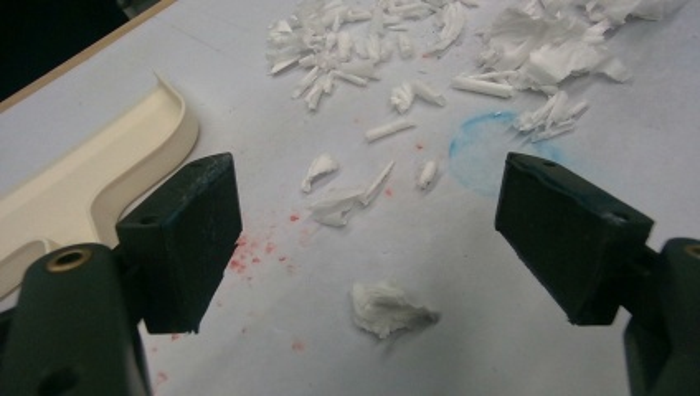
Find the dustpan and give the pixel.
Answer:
(101, 183)

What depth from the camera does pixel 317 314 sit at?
0.138 meters

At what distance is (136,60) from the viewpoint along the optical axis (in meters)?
0.321

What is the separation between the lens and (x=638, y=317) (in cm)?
6.8

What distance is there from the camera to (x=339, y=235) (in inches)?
6.15

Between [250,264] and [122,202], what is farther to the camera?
[122,202]

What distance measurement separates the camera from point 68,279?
64mm

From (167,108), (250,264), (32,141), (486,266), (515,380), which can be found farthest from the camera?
(32,141)

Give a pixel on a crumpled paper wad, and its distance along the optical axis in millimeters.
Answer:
[388,307], 130 millimeters

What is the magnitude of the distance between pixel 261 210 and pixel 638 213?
146mm

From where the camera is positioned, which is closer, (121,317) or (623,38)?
(121,317)

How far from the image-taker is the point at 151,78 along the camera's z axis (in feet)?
0.956

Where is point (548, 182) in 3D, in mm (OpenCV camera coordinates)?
(47, -4, 85)

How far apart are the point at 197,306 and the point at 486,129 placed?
0.144 m

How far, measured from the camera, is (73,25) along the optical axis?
133.4 cm

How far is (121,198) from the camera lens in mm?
196

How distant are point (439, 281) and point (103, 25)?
173.2 centimetres

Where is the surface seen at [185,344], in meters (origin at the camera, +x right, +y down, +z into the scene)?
(-0.067, 0.060, 0.146)

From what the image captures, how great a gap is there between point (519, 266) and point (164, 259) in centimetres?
11.4
